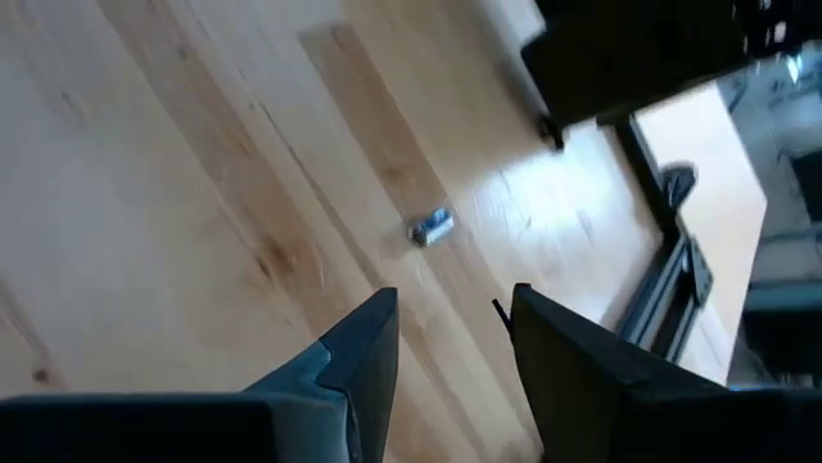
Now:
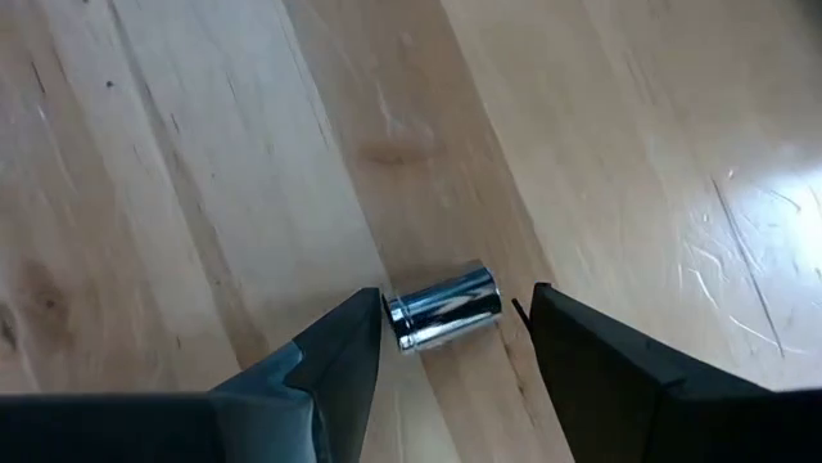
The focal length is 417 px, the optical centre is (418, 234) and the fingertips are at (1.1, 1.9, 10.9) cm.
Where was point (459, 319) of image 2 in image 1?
[445, 220]
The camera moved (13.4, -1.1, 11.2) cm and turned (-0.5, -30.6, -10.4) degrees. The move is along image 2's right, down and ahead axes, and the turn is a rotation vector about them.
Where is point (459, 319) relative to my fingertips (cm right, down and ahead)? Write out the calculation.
Match in image 1: (445, 220)
Lens distortion: small
With the camera's turn undone = (445, 220) rotated by (0.5, 30.6, 10.4) degrees = (704, 243)
Shift in x = 704 - 459 = 245 px
Pixels from centre = 704 - 418 = 286 px
Depth = (focal length * move right - pixels from centre * move ahead) / shift = (417 * 13.4 - 286 * 11.2) / 245 = (5587.8 - 3203.2) / 245 = 2384.6 / 245 = 9.7 cm
Right of the camera = (x - centre x) * depth / focal length = (459 - 418) * 9.7 / 417 = 1.0 cm
Down from the camera = (y - centre y) * depth / focal length = (319 - 234) * 9.7 / 417 = 2.0 cm
Offset = (right, down, depth) - fingertips = (1.0, 2.0, 9.7) - (1.1, 1.9, 10.9) = (-0.1, 0.1, -1.2) cm
Would the fingertips close on that exact spot? yes
